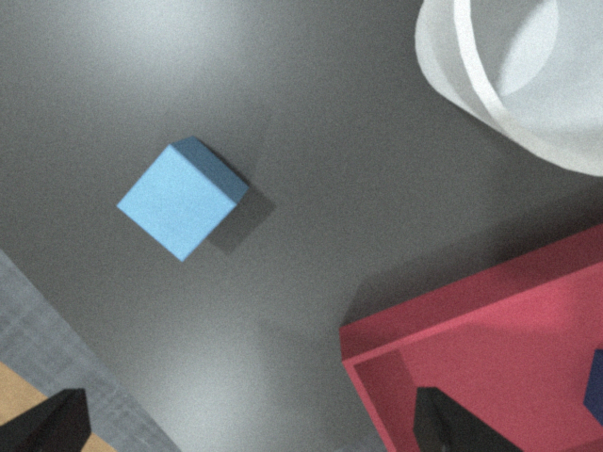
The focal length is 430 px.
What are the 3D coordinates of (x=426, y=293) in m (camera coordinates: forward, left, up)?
(0.204, -0.059, -0.032)

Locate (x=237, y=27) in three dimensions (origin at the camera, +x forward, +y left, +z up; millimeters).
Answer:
(173, 25, 79)

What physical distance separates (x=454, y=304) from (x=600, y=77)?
9.9cm

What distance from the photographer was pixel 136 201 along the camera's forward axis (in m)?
0.162

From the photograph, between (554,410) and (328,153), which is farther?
(554,410)

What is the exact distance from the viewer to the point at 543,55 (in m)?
0.168

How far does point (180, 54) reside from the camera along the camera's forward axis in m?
0.177

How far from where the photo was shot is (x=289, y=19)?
6.75 inches

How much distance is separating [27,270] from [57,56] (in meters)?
0.101

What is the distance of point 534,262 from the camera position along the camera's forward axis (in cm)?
18.8

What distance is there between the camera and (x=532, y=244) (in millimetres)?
195

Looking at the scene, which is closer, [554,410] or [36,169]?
[36,169]

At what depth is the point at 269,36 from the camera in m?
0.174

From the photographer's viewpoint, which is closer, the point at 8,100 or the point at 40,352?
the point at 8,100

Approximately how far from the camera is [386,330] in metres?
0.191

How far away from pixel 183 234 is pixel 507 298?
13.1 centimetres

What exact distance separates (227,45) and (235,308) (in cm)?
11.8
